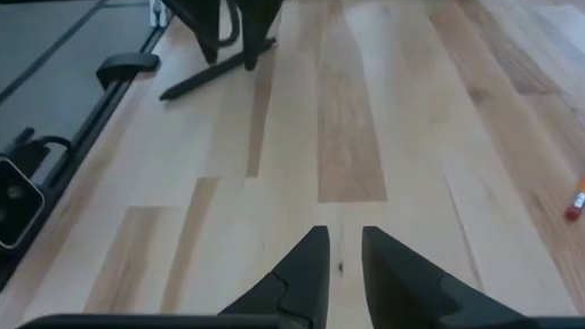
(1) Give the 3D distance separating the point at (458,232) and the point at (215,209).
Solution: Approx. 157 mm.
(2) What's the depth to the point at (475,203)?
Solution: Approx. 235 mm.
(3) how far away is the point at (215,209) from the camera in this shot
Solution: Approx. 252 mm.
(4) Tell me the distance between the camera and the point at (458,232).
Solution: Approx. 220 mm.
(5) How far from the point at (518,79) is the point at (475,203)?
Solution: Approx. 168 mm.
